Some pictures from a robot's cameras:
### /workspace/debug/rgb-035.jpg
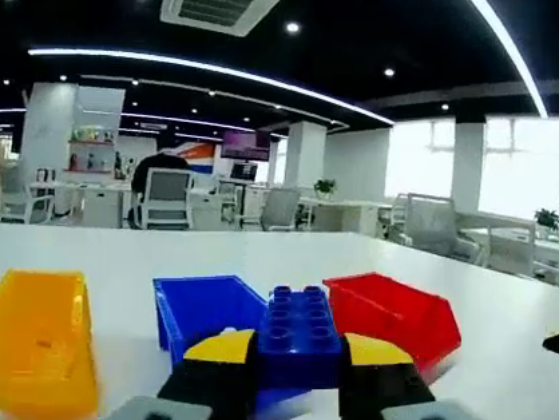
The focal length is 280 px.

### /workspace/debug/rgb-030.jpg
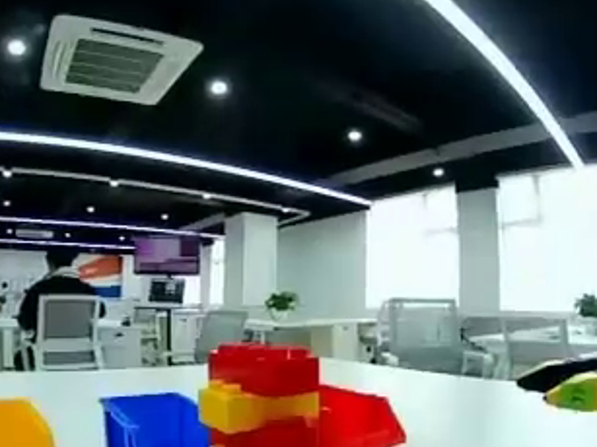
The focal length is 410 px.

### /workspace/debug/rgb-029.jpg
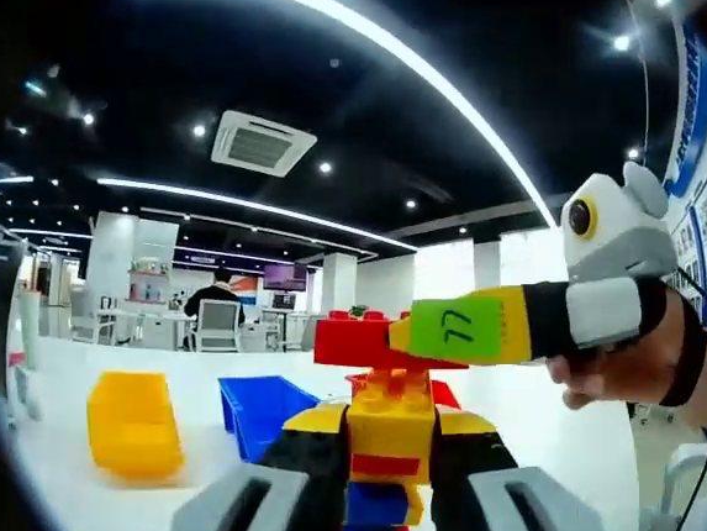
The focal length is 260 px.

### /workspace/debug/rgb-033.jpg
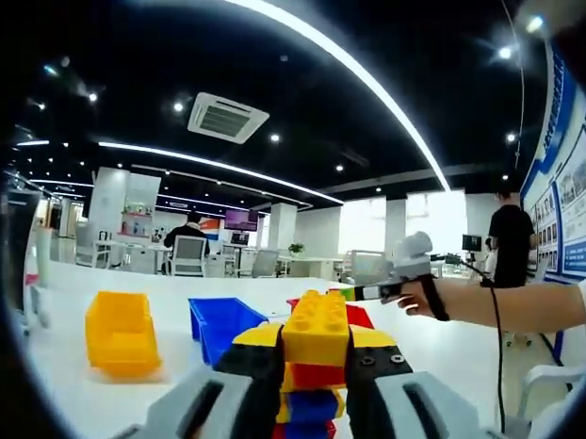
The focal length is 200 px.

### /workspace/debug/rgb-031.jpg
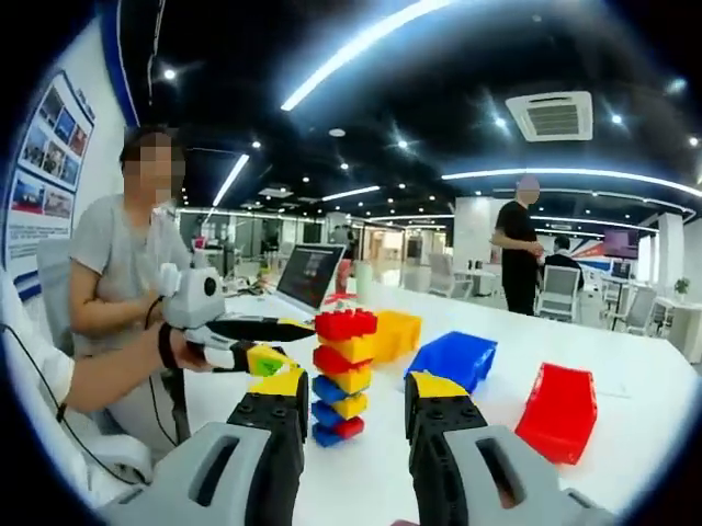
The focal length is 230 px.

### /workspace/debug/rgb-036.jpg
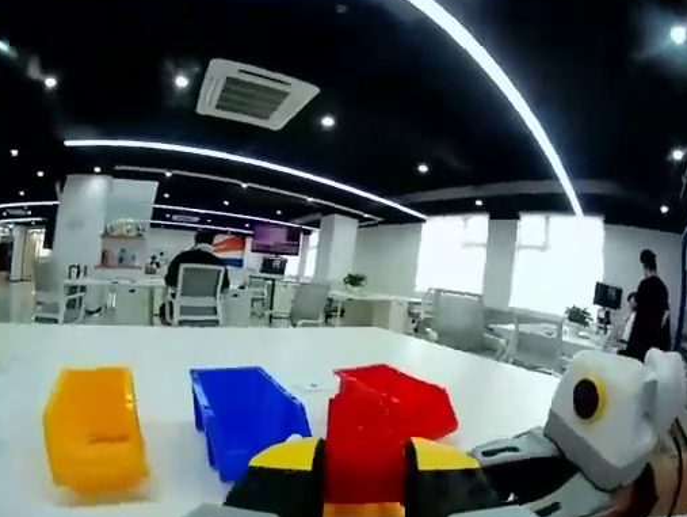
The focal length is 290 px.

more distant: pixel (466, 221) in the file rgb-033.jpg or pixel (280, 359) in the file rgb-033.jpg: pixel (466, 221) in the file rgb-033.jpg
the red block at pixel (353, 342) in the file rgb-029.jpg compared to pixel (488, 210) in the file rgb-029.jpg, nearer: red block at pixel (353, 342) in the file rgb-029.jpg
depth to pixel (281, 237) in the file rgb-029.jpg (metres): 5.75
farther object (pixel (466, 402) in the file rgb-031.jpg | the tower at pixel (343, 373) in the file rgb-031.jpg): tower at pixel (343, 373) in the file rgb-031.jpg
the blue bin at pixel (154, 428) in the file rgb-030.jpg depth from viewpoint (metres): 0.45
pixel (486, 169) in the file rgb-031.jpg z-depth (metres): 3.39
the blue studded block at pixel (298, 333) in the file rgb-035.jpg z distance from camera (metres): 0.11
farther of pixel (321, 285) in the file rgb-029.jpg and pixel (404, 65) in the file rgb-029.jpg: pixel (321, 285) in the file rgb-029.jpg
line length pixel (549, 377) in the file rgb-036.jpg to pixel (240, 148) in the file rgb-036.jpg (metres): 4.19
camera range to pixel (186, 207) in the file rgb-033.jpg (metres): 5.70
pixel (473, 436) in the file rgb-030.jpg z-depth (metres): 0.53
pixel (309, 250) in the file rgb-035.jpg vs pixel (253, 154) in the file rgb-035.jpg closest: pixel (309, 250) in the file rgb-035.jpg
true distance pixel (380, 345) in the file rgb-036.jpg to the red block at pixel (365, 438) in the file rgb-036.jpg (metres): 0.92
